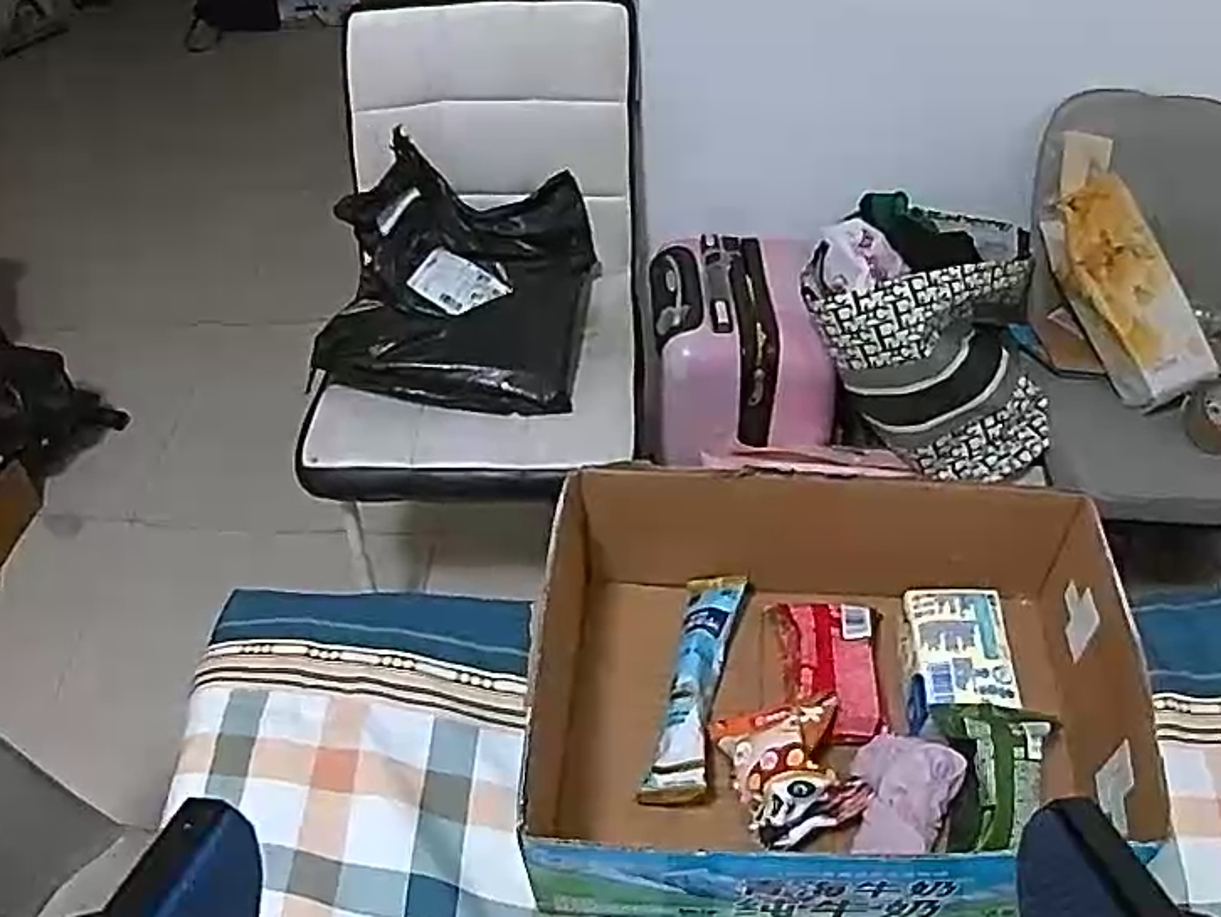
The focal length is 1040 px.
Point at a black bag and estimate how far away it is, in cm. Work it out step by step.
Position in the image: (459, 317)
Endpoints: (361, 259), (586, 302)
Apparent span = sqrt((586 - 361)^2 + (302 - 259)^2) = 229 px
Real span ≈ 30.9 cm
Depth = focal length * real span / apparent span = 1040 * 30.9 / 229 = 140.3 cm
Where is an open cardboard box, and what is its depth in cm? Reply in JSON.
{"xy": [1107, 670], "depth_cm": 56.2}
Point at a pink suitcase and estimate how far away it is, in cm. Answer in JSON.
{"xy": [737, 350], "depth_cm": 126.9}
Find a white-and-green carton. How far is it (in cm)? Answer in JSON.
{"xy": [956, 645], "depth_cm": 60.4}
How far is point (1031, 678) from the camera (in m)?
0.640
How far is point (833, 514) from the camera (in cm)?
64.1
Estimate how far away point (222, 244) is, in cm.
234.8
